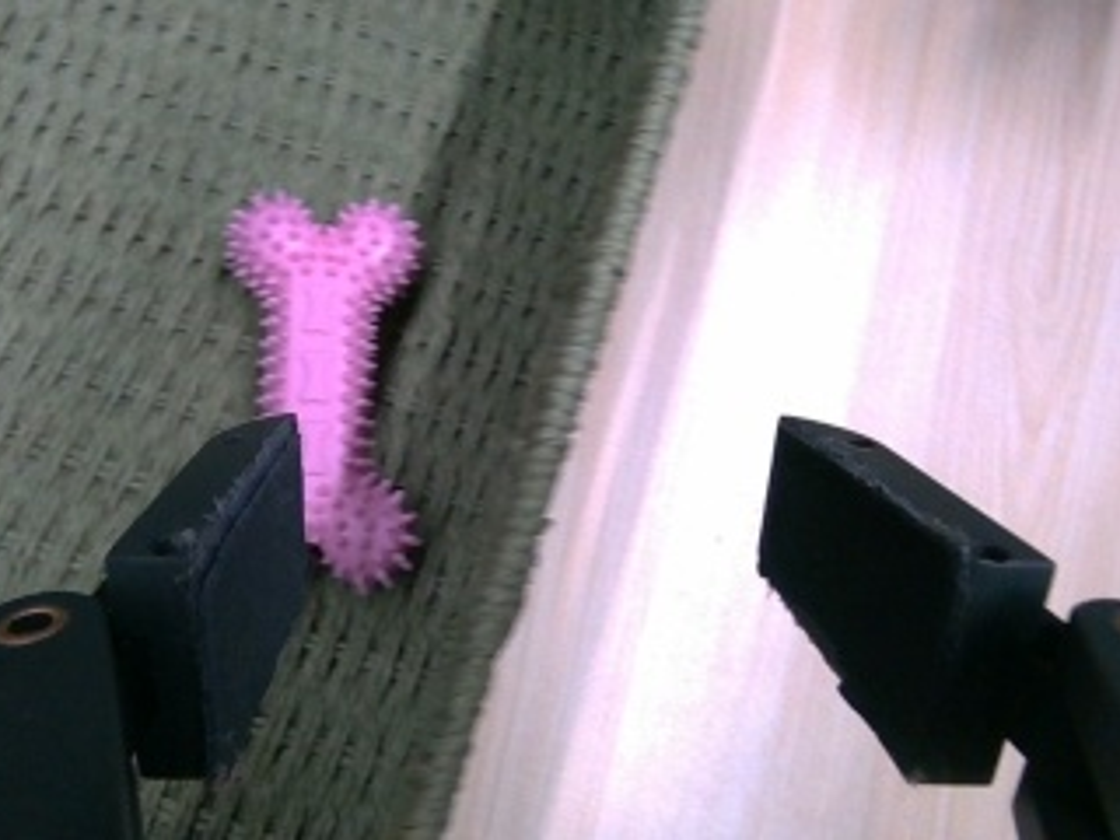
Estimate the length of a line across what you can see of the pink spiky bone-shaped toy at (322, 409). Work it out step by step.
Real span ≈ 9.5 cm
Endpoints: (321, 550), (325, 225)
Span in pixels = √((325 - 321)² + (550 - 225)²) = 325 px
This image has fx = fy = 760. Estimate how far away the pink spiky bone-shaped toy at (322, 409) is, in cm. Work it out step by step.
Distance from the camera = focal length · real span / span in pixels = 760 · 9.5 / 325 = 22.2 cm
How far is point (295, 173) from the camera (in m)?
0.26
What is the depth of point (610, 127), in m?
0.27
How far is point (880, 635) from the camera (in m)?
0.08
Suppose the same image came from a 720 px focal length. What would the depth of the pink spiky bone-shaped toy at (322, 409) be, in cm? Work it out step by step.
Distance from the camera = focal length · real span / span in pixels = 720 · 9.5 / 325 = 21.0 cm
